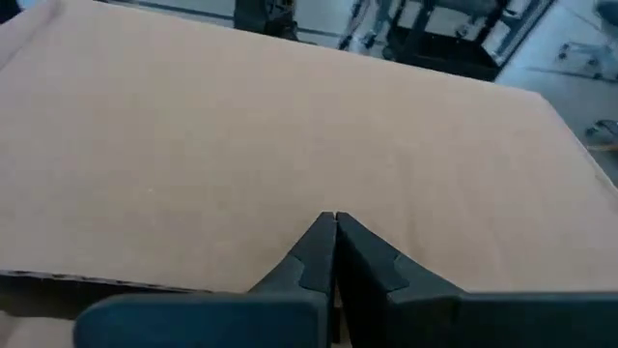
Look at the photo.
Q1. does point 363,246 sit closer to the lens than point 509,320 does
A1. Nope.

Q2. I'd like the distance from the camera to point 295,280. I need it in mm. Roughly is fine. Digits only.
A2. 61

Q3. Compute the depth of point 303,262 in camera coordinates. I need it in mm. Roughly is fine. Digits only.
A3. 69

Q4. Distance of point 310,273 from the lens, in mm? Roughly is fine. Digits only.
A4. 64

